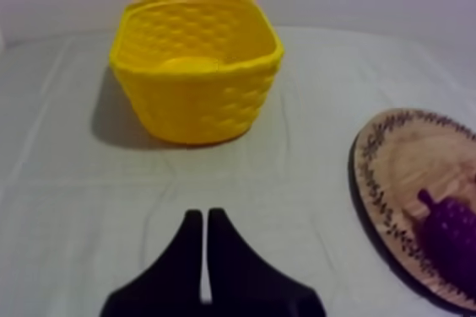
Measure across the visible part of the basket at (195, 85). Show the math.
Real span ≈ 17.8 cm
Edge pixels: (113, 72), (277, 72)
Span in pixels = 277 - 113 = 164 px
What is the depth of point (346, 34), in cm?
62.4
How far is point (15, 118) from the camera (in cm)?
45.5
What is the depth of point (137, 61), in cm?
43.7
